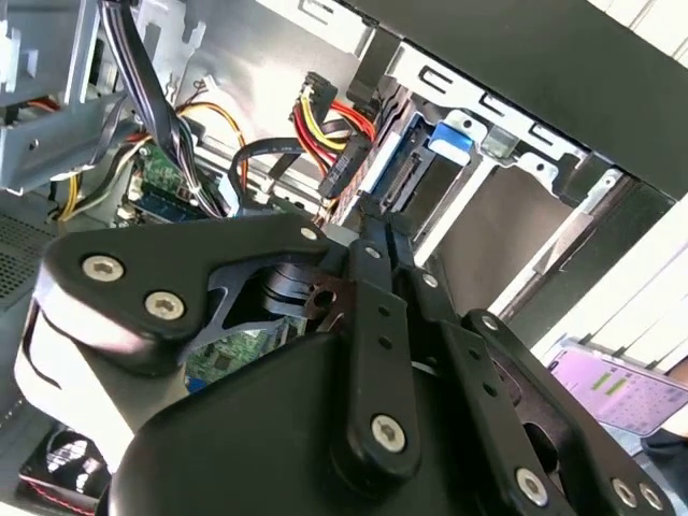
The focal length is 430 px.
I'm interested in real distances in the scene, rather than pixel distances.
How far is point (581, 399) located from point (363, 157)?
1.346 feet

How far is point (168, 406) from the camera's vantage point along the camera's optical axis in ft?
0.202

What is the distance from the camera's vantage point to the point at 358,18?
0.463 ft

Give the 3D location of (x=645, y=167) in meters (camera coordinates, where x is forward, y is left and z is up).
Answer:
(0.155, -0.111, 0.033)

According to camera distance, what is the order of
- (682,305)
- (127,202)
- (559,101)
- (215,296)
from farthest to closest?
(682,305), (127,202), (559,101), (215,296)

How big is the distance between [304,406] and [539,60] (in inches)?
5.30

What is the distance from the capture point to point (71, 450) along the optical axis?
341 millimetres

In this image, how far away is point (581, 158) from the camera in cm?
16.1

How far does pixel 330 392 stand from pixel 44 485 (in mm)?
348

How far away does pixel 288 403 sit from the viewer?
2.70 inches

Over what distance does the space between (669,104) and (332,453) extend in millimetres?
162

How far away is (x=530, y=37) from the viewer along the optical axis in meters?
0.137

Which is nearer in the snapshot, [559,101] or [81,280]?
[81,280]

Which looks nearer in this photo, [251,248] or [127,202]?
[251,248]

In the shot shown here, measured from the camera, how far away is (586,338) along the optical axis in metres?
0.409

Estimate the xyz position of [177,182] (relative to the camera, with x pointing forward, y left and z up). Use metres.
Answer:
(0.338, 0.130, 0.059)

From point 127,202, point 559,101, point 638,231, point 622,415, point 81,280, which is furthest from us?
point 622,415

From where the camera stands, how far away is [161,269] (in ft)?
0.255

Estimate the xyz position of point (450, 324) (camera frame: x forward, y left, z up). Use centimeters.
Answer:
(10.2, -2.6, -1.6)

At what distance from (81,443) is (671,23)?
54.0 cm

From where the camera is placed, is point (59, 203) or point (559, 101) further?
point (59, 203)

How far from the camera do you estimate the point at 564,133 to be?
15.7 cm

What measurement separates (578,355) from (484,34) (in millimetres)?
367
